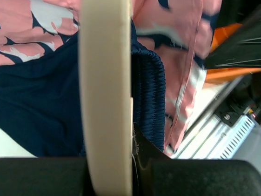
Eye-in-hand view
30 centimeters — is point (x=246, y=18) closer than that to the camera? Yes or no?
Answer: yes
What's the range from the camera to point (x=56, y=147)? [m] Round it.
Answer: 0.40 meters
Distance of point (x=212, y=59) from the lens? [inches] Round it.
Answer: 7 inches
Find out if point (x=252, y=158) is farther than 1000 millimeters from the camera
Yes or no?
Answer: no
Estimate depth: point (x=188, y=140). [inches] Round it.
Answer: 19 inches
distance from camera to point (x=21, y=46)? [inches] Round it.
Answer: 16 inches
